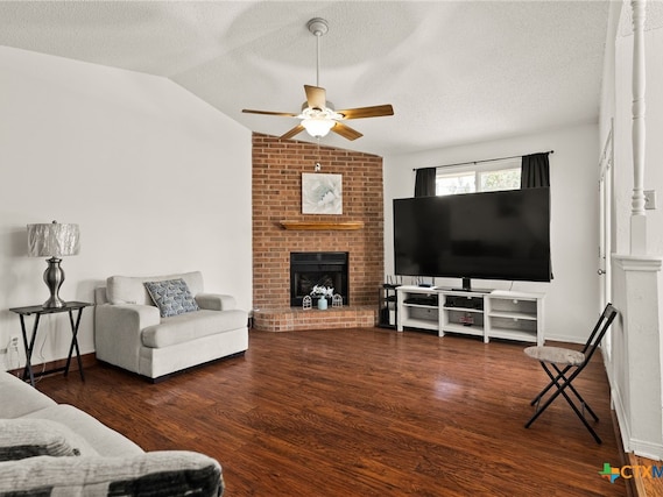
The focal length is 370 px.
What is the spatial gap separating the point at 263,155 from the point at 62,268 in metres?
2.87

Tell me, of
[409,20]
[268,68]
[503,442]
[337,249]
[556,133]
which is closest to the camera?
[503,442]

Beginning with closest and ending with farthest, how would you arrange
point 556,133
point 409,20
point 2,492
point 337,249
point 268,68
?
point 2,492 → point 409,20 → point 268,68 → point 556,133 → point 337,249

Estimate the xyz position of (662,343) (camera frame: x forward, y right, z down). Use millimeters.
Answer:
(2665, 2324, 672)

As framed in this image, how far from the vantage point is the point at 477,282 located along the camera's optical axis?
4974 mm

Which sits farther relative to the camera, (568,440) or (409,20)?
(409,20)

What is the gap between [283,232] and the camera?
540 cm

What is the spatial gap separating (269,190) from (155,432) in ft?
12.0

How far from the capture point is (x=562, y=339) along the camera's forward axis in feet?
14.6

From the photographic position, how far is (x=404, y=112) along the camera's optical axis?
425cm

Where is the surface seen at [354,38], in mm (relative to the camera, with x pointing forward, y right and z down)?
(3062, 188, -1713)

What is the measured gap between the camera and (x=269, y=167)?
5.34 metres

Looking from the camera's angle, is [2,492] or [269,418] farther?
[269,418]

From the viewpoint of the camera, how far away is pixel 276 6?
109 inches

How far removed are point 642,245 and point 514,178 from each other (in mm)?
3141

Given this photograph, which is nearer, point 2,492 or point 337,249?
point 2,492

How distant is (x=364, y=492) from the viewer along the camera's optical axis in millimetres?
1708

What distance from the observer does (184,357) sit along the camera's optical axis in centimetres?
324

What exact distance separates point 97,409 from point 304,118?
2578 millimetres

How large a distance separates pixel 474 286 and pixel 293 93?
3303mm

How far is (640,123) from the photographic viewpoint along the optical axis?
1.83 meters

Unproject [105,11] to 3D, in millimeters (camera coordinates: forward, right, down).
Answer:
(2796, -1705, -1790)

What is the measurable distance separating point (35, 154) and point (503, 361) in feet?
15.4
